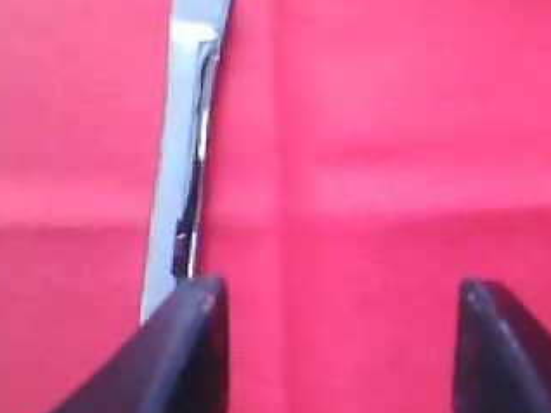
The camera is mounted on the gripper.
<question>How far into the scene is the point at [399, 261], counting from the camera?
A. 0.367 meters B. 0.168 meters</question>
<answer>B.</answer>
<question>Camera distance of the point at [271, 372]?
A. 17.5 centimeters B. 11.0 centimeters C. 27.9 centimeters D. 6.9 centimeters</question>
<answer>A.</answer>
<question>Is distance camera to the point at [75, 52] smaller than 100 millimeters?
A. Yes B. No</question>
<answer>B.</answer>
